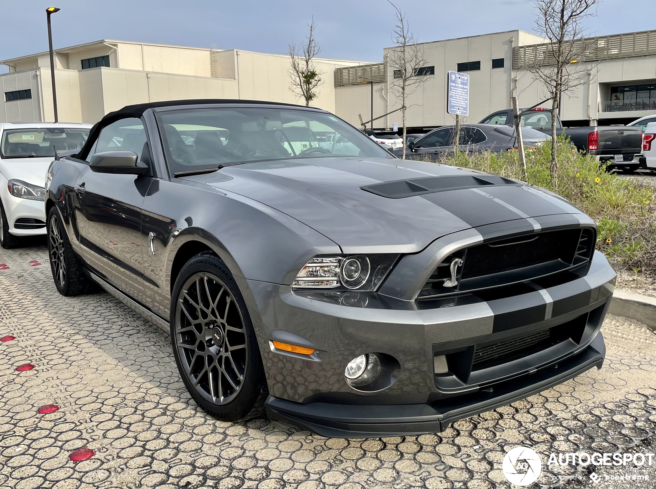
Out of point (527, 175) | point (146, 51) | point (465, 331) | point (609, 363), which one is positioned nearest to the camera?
point (465, 331)

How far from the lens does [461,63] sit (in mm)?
43062

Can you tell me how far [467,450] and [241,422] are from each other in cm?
102

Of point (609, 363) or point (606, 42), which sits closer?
point (609, 363)

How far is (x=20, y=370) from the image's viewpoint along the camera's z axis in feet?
10.8

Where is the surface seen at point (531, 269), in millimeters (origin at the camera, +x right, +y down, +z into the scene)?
(887, 108, 2477)

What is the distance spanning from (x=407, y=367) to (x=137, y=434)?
1.30 meters

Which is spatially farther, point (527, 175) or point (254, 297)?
point (527, 175)

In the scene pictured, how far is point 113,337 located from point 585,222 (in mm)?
3018

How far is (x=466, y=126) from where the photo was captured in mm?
11141

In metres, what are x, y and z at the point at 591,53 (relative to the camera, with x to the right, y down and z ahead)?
(16.64, -12.07, 35.91)

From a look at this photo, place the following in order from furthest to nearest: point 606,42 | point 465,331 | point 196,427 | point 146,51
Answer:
point 146,51, point 606,42, point 196,427, point 465,331

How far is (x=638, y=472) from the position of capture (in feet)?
7.25

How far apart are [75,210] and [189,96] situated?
40.2m

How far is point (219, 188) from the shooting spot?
2760 mm

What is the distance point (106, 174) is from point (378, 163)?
6.09ft

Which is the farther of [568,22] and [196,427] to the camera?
[568,22]

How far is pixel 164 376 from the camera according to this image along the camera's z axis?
3217 millimetres

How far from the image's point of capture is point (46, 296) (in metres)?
5.03

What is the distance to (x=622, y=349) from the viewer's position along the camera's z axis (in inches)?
138

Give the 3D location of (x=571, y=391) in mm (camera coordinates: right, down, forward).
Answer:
(1249, 757, 2924)

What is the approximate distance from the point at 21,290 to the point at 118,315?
59.6 inches

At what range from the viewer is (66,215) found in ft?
14.9
